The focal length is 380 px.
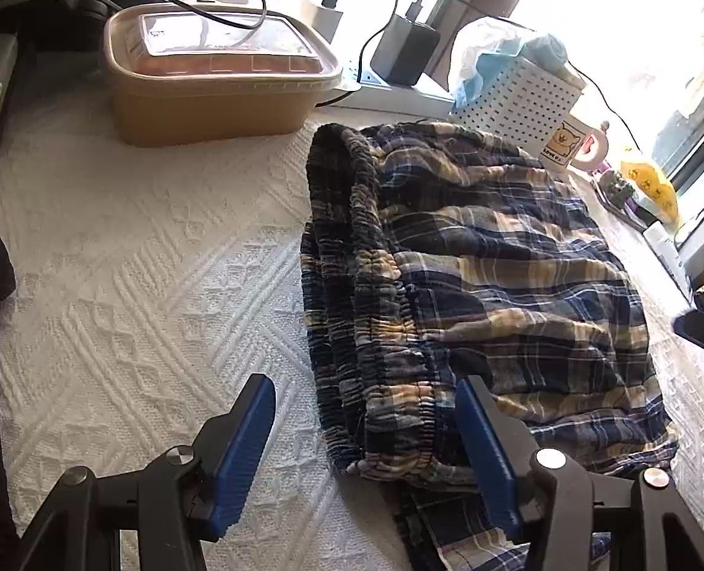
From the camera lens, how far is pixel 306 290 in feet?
0.55

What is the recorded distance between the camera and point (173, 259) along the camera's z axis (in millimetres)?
166

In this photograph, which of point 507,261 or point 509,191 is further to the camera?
point 509,191

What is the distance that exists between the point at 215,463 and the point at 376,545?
0.286ft

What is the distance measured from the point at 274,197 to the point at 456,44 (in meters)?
0.30

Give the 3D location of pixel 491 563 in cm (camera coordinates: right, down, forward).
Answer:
(5.1, 10.4, 10.5)

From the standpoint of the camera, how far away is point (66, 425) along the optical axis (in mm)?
103

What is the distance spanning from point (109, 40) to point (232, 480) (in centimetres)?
23.9

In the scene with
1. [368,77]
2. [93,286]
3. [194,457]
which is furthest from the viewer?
[368,77]

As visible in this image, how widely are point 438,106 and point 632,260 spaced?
0.955 ft

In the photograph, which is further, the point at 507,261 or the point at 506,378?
the point at 507,261

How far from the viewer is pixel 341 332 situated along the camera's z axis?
0.477ft

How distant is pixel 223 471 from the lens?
7.2 cm

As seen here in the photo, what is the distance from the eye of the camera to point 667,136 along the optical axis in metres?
1.14

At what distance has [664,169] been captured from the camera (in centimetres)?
75.2

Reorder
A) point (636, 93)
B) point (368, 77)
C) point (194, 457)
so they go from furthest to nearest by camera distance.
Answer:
point (636, 93)
point (368, 77)
point (194, 457)

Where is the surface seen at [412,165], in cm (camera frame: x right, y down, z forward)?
(2.7, -5.5, 16.3)

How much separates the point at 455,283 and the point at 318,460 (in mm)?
89

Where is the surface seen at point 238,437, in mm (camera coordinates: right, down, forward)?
(-28, 37, 83)

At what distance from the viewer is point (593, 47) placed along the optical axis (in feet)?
4.34

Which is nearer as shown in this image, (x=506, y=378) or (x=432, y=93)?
(x=506, y=378)

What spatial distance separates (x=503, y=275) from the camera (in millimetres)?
162

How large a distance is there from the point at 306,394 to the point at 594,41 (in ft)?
6.90
